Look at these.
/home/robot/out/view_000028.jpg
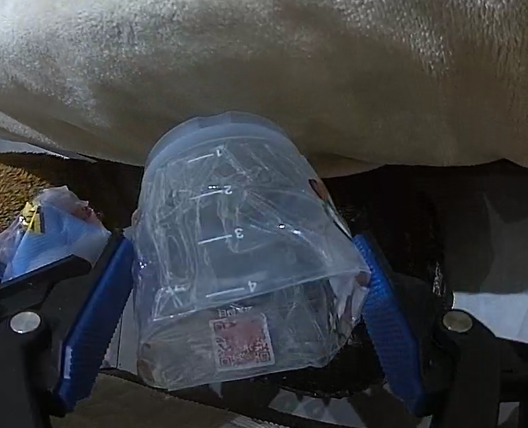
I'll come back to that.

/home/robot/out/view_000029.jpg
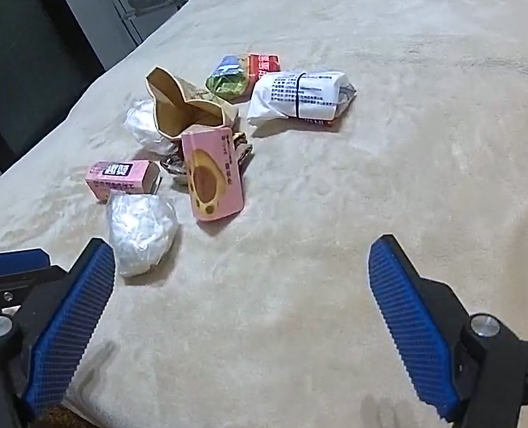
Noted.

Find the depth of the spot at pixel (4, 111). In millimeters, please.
Approx. 1333 mm
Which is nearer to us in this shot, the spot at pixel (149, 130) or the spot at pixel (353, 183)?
The spot at pixel (353, 183)
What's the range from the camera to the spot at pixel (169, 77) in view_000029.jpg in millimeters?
Approx. 309 mm
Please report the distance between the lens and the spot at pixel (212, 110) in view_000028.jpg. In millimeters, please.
Approx. 158 mm
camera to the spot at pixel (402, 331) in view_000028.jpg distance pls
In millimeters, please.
Approx. 83 mm
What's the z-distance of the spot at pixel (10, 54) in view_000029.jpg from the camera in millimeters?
Approx. 1305 mm
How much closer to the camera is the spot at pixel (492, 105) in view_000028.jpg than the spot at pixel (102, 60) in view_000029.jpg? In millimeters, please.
1580 mm
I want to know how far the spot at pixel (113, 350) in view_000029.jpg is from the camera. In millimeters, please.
Approx. 256 mm
